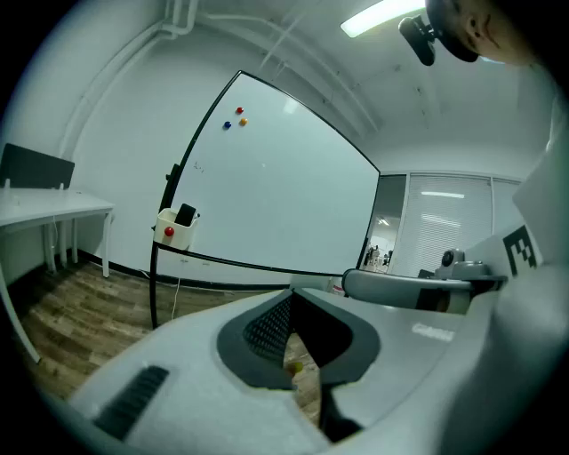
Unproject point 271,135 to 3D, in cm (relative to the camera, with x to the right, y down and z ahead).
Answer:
(-7.1, -41.7, 54.2)

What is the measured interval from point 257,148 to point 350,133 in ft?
9.320

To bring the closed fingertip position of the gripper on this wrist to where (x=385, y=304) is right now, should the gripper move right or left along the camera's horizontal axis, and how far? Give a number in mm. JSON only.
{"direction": "right", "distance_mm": 62}

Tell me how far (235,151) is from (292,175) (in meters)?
0.279

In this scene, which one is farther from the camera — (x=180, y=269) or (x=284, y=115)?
(x=180, y=269)

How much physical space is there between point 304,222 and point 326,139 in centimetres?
49.8

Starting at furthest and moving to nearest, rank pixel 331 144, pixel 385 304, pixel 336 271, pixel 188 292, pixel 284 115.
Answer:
pixel 188 292 → pixel 336 271 → pixel 331 144 → pixel 284 115 → pixel 385 304

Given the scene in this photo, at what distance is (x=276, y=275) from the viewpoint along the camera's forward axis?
1.789 metres

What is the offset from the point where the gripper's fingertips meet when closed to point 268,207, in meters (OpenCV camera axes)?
(-0.088, -0.138, 0.475)

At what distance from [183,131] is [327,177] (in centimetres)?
139.2

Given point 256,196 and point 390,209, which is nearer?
point 256,196

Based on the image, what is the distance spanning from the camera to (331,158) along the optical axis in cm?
69.5

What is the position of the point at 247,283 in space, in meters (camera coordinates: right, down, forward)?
(-0.518, 0.755, 1.644)

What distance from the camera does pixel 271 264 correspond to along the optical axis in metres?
0.627

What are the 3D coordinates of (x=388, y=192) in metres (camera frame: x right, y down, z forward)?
(1.603, -0.545, 1.807)

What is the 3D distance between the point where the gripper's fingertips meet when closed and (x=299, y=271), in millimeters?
621

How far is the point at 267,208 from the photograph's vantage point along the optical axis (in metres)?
0.582

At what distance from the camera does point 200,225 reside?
47.5 centimetres

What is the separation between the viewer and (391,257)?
1.548 m

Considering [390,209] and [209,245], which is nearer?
[209,245]

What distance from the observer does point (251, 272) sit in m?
1.634

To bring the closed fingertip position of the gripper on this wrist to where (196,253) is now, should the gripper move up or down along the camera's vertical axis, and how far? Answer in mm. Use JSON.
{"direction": "down", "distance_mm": 57}

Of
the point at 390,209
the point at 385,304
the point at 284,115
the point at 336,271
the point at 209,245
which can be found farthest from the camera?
the point at 390,209

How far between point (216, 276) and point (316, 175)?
1550mm

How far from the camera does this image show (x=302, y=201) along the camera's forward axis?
0.652 metres

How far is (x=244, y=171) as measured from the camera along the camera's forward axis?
20.46 inches

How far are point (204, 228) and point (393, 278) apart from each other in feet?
1.876
